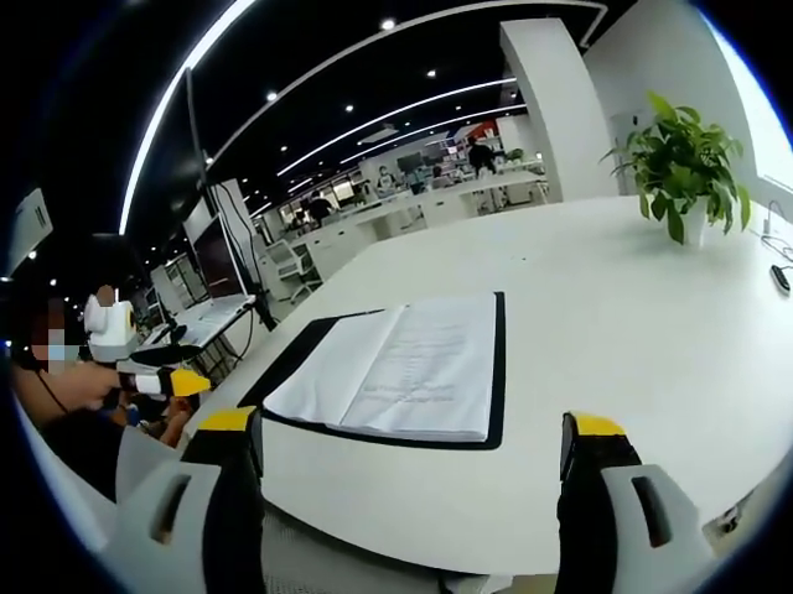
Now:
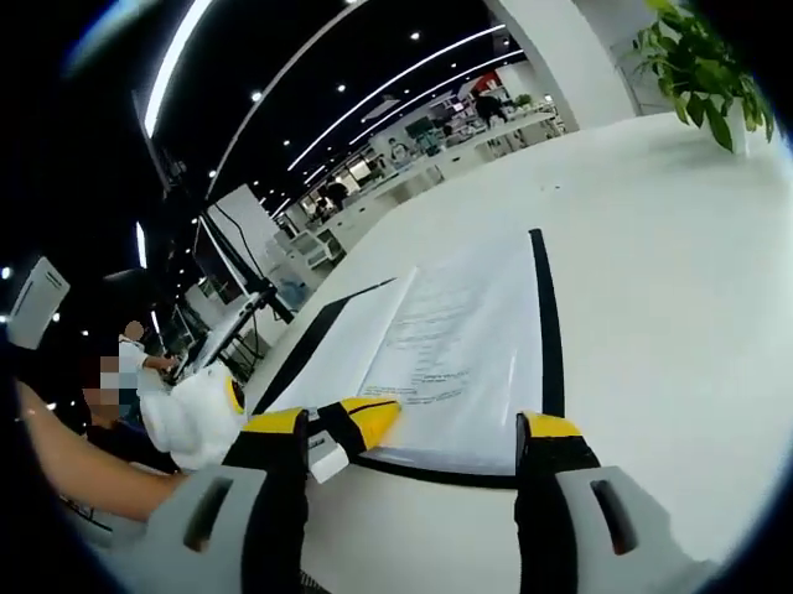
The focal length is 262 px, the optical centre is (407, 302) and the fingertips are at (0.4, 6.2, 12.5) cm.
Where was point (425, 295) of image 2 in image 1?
[410, 327]
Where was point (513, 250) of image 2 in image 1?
[481, 305]
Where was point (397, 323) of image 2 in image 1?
[387, 345]
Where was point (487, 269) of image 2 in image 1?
[460, 316]
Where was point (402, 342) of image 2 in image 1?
[391, 357]
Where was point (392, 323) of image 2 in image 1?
[383, 345]
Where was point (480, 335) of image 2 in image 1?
[451, 360]
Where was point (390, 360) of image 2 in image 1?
[382, 369]
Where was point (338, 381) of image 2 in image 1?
[334, 384]
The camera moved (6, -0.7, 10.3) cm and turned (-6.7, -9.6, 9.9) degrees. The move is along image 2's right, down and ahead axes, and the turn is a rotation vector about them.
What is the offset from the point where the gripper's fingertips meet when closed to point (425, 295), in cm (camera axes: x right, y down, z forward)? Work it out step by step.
In image 1: (410, 327)
Lens distortion: small
Corrected for the turn = (410, 327) rotated by (6.7, 9.6, -9.9) degrees = (456, 292)
Shift in x = 456 − 425 = 31 px
Pixels from centre = 456 − 407 = 49 px
Depth = (focal length × move right − pixels from centre × move ahead) / shift = (262 × 6 − 49 × 10.3) / 31 = (1572 − 504.7) / 31 = 1067.3 / 31 = 34.4 cm
Right of the camera = (x − centre x) × depth / focal length = (425 − 407) × 34.4 / 262 = 2.4 cm
Down from the camera = (y − centre y) × depth / focal length = (295 − 302) × 34.4 / 262 = -0.9 cm
From the fingertips = (right, down, depth) − fingertips = (2.4, -0.9, 34.4) − (0.4, 6.2, 12.5) = (2.0, -7.1, 21.9) cm
Between the fingers? no
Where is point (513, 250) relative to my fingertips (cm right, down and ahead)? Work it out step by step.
In image 1: (481, 305)
Lens distortion: too large to triangulate
Estimated depth ≈ 30.8 cm
Right of the camera ≈ 13.4 cm
Down from the camera ≈ -6.6 cm
From the fingertips = (right, down, depth) − fingertips = (13.4, -6.6, 30.8) − (0.4, 6.2, 12.5) = (13.0, -12.8, 18.3) cm
Between the fingers? no
